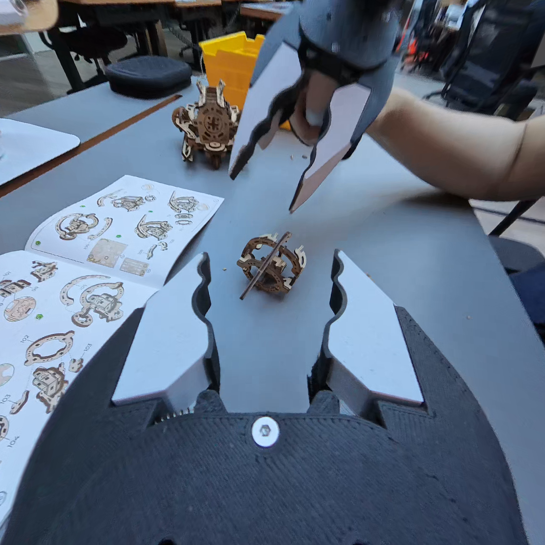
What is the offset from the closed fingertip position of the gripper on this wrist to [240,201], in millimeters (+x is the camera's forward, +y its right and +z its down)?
(146, -41, -78)

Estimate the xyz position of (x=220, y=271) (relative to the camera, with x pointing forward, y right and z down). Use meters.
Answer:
(0.226, -0.051, -0.001)

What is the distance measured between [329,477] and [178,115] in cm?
44.4

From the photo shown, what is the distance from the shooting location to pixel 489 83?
203.7 cm

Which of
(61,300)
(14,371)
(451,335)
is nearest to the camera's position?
(14,371)

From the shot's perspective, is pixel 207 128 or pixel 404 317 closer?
pixel 404 317

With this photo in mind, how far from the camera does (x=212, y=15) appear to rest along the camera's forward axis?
2.827m

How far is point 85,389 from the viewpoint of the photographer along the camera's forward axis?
0.205 ft

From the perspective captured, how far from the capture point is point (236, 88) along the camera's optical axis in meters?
0.424

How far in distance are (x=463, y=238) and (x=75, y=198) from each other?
0.484 m

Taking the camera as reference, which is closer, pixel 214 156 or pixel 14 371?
pixel 14 371

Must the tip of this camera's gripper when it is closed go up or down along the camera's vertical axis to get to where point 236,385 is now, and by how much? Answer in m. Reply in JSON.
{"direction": "down", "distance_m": 0.096}

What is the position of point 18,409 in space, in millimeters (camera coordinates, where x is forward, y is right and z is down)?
(142, -157, 85)

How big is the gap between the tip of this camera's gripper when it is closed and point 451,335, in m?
0.187

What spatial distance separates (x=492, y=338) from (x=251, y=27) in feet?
7.937

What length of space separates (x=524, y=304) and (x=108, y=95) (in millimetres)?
783

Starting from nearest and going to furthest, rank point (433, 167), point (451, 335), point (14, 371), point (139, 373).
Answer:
point (139, 373)
point (14, 371)
point (451, 335)
point (433, 167)

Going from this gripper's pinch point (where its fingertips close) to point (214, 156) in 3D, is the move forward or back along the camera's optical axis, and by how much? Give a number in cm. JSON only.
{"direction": "forward", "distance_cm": 17.2}

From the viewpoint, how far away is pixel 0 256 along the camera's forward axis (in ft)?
0.655

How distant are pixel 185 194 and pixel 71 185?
0.136 metres

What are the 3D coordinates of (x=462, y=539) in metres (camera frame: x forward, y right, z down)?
(0.037, 0.031, 0.043)

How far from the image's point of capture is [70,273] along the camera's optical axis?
0.197 m

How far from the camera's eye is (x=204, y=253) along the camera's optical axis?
0.130m

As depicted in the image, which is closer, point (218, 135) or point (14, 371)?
point (14, 371)

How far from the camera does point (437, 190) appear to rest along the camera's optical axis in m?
0.371

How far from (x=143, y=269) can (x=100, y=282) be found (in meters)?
0.034

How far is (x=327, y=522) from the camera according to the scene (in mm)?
39
